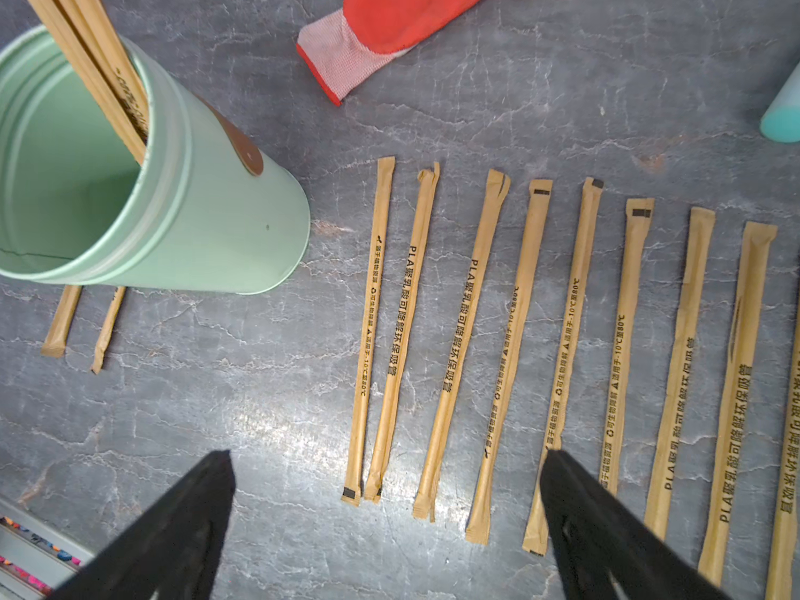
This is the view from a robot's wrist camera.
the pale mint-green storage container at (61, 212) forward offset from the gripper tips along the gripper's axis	0.113 m
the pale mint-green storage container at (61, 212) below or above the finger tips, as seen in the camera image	above
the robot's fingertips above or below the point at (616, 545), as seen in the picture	above
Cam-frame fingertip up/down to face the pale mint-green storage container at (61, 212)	up
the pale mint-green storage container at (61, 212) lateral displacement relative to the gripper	0.166 m left
